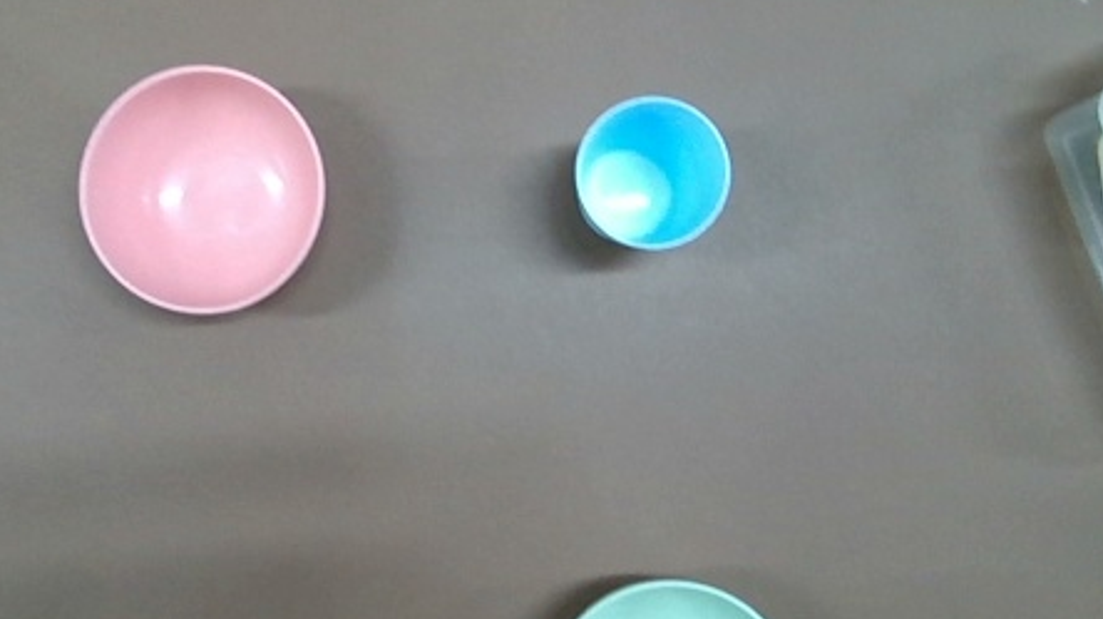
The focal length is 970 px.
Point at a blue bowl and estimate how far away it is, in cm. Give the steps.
Location: (652, 157)
Edge pixels: (652, 98), (652, 249)
Span in the image = 249 − 98 = 151 px
Physical span ≈ 8.4 cm
Depth = focal length × physical span ÷ span in the image = 970 × 8.4 ÷ 151 = 54.0 cm
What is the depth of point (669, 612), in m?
0.55
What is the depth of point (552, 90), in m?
0.56
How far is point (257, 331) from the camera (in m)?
0.57
